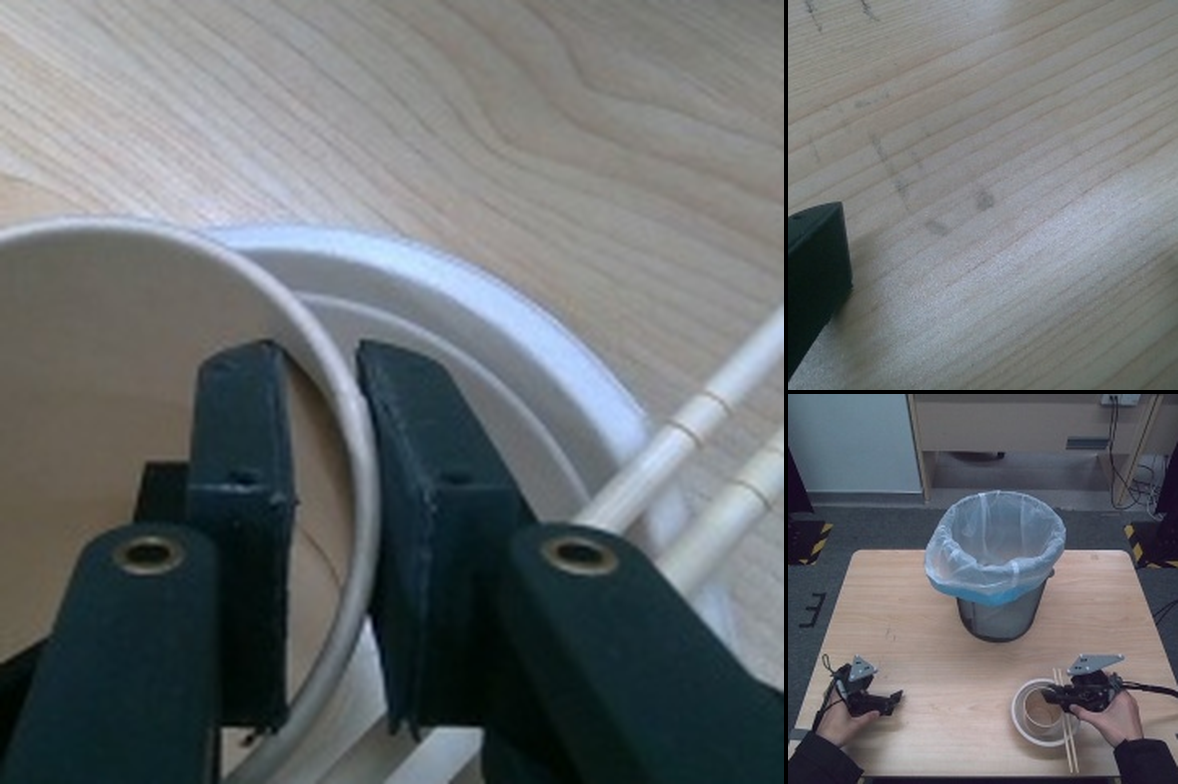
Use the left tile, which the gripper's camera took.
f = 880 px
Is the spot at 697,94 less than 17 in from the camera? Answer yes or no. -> Yes.
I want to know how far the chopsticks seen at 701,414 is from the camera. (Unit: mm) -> About 127 mm from the camera.
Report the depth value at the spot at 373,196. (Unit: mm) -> Around 205 mm.
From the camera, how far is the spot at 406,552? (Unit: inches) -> The depth is 3.2 in.
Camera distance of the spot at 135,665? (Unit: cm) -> Around 5.8 cm.
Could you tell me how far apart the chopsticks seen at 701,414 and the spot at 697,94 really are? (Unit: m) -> approx 0.116 m
